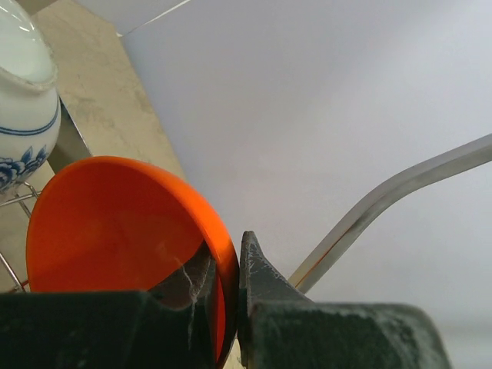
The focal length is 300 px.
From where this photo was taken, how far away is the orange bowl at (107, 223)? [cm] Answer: The orange bowl at (107, 223) sits about 15.7cm away.
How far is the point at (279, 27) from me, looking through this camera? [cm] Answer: 56.1cm or so.
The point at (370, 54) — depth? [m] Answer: Depth: 0.556m.
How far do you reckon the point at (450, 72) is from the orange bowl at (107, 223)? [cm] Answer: My estimate is 63.2cm.
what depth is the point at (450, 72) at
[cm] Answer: It's 54.4cm away.
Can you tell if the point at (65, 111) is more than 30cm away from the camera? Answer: no
